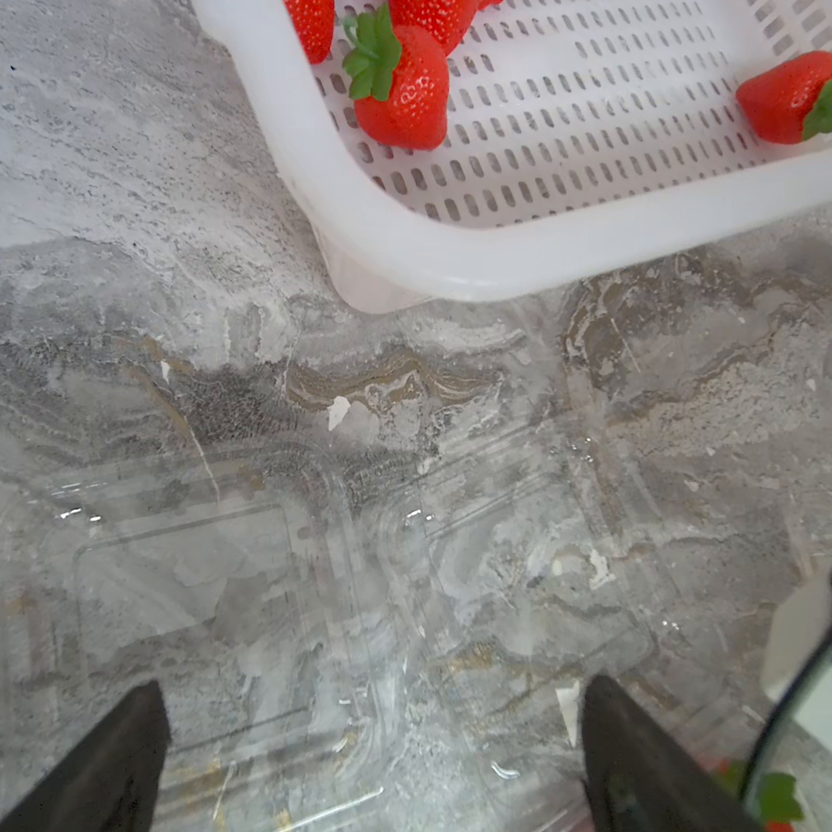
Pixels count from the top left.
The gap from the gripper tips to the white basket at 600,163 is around 23.8 cm.
